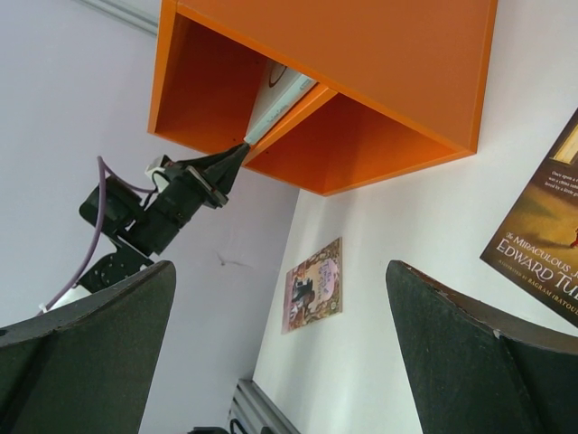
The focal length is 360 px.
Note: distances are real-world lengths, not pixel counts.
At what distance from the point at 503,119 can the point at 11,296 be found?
0.863m

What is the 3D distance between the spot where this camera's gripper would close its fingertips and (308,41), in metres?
0.246

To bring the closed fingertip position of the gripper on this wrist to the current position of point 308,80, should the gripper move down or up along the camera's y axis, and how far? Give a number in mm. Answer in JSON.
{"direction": "up", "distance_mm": 164}

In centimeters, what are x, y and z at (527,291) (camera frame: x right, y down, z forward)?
(19.2, 5.7, 28.1)

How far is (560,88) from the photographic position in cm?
32.4

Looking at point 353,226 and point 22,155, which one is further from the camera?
point 22,155

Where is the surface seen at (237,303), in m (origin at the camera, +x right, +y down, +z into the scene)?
(-0.124, 0.199, 0.846)

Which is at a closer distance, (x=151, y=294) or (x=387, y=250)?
(x=151, y=294)

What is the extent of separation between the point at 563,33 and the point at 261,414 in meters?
0.702

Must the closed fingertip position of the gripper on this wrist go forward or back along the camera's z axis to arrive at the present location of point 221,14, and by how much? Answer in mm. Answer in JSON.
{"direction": "forward", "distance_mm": 136}

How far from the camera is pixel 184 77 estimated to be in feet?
1.927

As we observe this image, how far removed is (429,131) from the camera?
37.2 cm

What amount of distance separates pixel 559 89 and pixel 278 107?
0.282 meters

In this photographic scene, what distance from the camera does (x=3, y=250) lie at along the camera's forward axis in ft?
2.222

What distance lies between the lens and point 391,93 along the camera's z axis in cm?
35.0

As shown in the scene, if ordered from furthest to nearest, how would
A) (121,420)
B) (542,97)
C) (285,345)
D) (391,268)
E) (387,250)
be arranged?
(285,345), (387,250), (542,97), (391,268), (121,420)

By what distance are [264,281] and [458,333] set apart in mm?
803

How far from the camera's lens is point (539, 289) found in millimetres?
273

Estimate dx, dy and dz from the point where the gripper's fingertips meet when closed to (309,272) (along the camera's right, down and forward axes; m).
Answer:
(0.042, 0.078, 0.517)

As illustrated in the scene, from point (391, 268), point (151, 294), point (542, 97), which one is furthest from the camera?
point (542, 97)

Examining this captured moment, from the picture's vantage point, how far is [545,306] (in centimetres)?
28.0

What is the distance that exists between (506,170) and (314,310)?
0.370 m

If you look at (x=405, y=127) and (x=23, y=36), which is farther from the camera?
(x=23, y=36)

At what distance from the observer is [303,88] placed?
37.6 centimetres

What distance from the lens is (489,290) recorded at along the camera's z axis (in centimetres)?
32.9

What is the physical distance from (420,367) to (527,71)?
1.247 ft

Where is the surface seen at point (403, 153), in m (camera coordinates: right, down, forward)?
(0.162, -0.095, 0.501)
